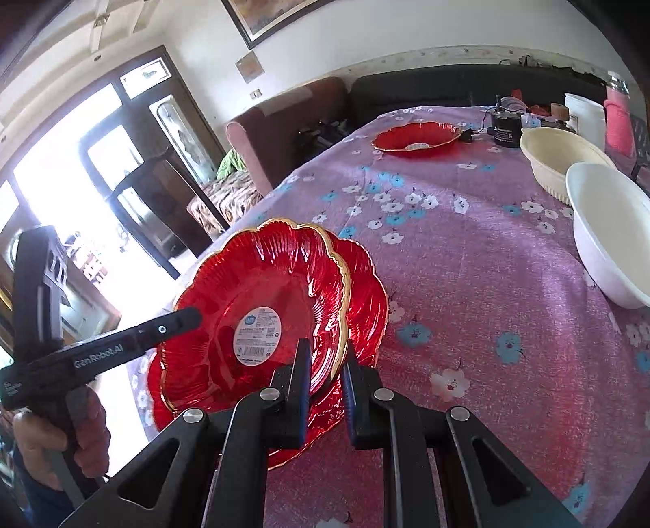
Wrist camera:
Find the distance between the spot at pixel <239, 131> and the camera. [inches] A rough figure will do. Approximately 44 in.
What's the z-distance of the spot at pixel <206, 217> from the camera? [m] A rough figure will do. It's about 2.24 m away.
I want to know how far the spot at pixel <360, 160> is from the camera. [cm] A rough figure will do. About 40 cm.
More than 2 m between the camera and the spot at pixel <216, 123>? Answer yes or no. yes
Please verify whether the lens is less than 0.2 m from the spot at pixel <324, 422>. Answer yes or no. yes
